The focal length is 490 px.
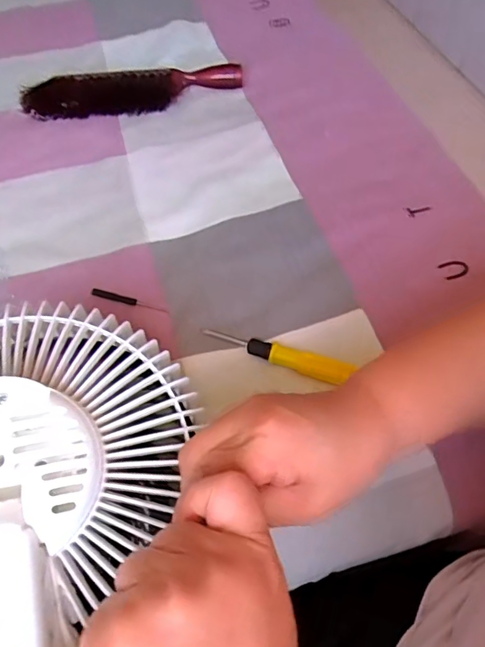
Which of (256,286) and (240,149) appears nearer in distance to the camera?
(256,286)

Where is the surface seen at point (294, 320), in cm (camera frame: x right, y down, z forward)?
(4.5, -0.3, 43.0)

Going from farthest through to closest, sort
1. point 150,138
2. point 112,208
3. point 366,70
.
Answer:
point 366,70 > point 150,138 > point 112,208

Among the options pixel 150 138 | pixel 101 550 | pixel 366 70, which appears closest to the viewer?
pixel 101 550

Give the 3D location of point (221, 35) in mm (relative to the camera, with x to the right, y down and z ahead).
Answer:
(-31, -435, 738)

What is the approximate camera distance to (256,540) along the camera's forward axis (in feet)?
0.648

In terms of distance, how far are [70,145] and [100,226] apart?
15.1 cm

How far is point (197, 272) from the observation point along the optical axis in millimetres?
463

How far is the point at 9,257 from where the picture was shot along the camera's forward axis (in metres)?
0.499

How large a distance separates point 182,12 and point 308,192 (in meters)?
0.460

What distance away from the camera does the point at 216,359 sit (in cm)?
41.2

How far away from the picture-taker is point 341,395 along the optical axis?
26.6 centimetres

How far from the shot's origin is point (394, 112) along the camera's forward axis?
0.601m

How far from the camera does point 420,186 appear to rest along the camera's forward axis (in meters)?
0.515

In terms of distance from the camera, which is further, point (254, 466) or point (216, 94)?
point (216, 94)

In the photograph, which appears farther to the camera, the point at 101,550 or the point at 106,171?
the point at 106,171

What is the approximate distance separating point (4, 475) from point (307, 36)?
27.88 inches

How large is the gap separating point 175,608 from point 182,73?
0.631 m

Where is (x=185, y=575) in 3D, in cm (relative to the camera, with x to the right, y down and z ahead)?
(-2.1, 9.1, 17.5)

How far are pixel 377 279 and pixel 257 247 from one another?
117 mm

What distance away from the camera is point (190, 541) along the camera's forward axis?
0.646 feet

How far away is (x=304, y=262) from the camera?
0.463 meters

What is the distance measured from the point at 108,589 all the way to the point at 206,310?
0.801 feet
